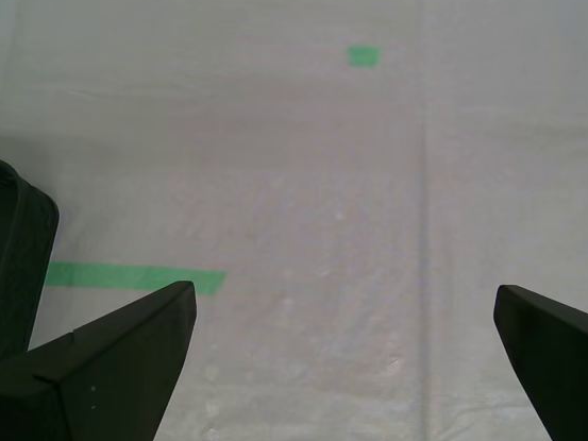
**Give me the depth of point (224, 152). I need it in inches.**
Somewhere near 13.7 inches.

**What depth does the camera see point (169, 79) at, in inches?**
The camera is 14.3 inches from point (169, 79).

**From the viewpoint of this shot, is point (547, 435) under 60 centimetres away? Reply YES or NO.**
YES

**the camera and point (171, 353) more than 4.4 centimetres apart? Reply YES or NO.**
YES

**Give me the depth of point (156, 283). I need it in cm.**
Roughly 32.6 centimetres.

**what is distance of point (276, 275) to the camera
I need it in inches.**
Around 12.9 inches.

